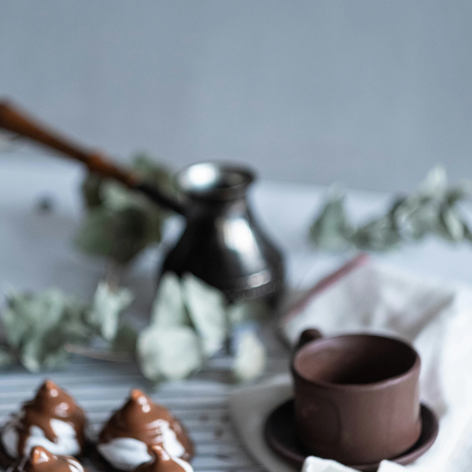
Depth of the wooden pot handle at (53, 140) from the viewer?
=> 102.6 cm, roughly.
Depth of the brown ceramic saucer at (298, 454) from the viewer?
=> 78.0 cm, roughly.
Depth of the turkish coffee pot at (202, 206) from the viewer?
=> 92.0 cm, roughly.
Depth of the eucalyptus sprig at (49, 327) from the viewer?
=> 91.4 cm, roughly.
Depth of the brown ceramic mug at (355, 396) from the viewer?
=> 74.1 cm, roughly.
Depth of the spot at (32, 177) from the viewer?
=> 124.9 cm, roughly.
